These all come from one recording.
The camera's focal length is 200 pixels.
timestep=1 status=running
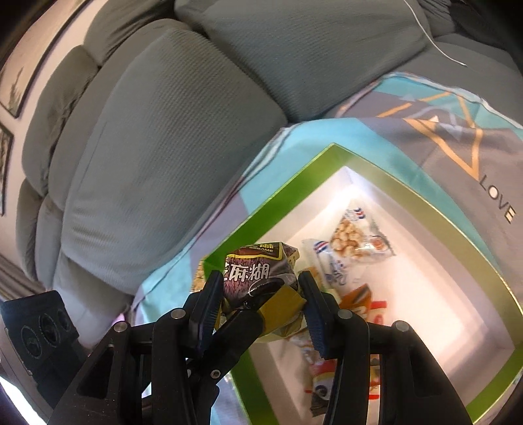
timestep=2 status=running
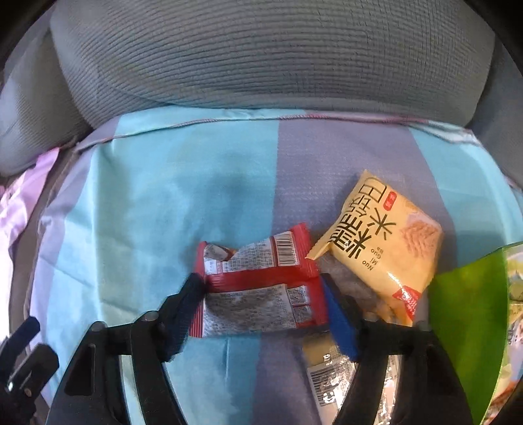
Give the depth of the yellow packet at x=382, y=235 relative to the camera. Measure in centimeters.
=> About 9.7 cm
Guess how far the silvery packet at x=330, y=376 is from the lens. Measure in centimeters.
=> About 8.0 cm
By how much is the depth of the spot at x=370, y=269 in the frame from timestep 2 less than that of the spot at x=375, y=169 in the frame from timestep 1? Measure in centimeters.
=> 5.5 cm
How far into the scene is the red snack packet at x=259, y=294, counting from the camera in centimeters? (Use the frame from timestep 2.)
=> About 10.7 cm
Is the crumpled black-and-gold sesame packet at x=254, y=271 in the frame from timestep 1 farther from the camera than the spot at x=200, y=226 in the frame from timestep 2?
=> No
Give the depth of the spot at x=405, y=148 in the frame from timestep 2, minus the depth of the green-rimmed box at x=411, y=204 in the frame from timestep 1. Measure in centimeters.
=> 4.1 cm
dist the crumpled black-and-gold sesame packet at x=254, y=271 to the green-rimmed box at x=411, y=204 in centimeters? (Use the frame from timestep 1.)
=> About 12.9 cm
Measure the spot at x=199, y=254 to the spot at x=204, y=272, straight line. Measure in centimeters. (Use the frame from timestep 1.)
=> About 17.9 cm
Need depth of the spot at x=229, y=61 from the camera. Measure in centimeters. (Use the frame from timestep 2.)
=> About 14.3 cm
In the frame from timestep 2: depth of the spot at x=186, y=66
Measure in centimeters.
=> About 14.8 cm
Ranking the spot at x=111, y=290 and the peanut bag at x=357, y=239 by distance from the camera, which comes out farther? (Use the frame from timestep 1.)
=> The spot at x=111, y=290
